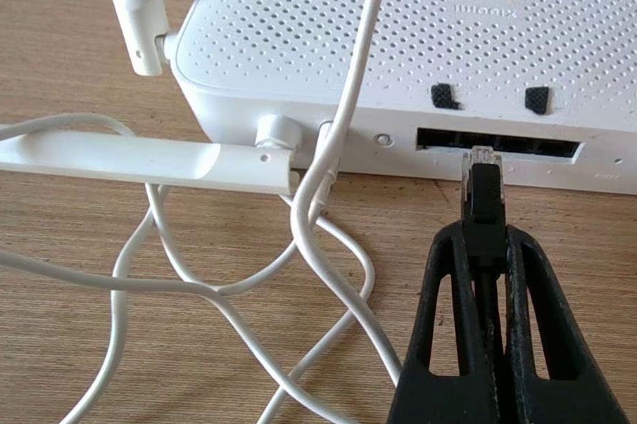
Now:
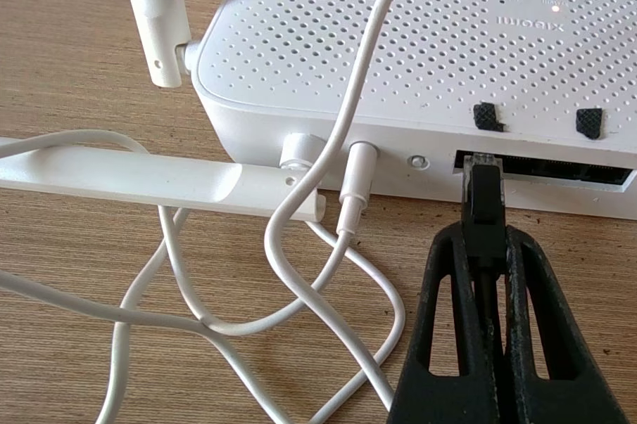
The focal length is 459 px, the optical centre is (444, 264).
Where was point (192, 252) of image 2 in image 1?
[172, 223]
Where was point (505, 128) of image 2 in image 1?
[460, 106]
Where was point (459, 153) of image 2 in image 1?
[420, 131]
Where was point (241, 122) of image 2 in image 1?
[218, 105]
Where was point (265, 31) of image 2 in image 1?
[239, 22]
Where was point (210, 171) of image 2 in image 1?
[190, 151]
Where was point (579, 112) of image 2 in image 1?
[528, 91]
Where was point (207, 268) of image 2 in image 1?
[187, 236]
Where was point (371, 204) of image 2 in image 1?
[339, 179]
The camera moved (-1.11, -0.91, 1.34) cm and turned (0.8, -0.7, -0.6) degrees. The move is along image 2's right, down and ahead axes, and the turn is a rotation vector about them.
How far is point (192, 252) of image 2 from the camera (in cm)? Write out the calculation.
Same point in image 1: (172, 223)
Lens distortion: small
With the camera's turn undone = (172, 223) rotated by (-0.8, 0.7, 0.6) degrees = (180, 227)
Shift in y = 227 - 252 = -25 px
Pixels from centre = 227 - 264 = -37 px
Depth = (focal length * move down - pixels from centre * move ahead) / shift = (459 * (-0.91) - (-37) * 1.34) / (-25) = (-417.69 - (-49.58)) / (-25) = -368.11 / (-25) = 14.7 cm
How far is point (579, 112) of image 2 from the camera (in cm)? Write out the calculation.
Same point in image 1: (528, 91)
Lens distortion: small
With the camera's turn undone = (528, 91) rotated by (-0.8, 0.7, 0.6) degrees = (535, 99)
Shift in x = 535 - 579 = -44 px
Pixels from centre = 535 - 444 = 91 px
Depth = (focal length * move right - pixels from centre * move ahead) / shift = (459 * (-1.11) - 91 * 1.34) / (-44) = (-509.49 - 121.94) / (-44) = -631.43 / (-44) = 14.4 cm
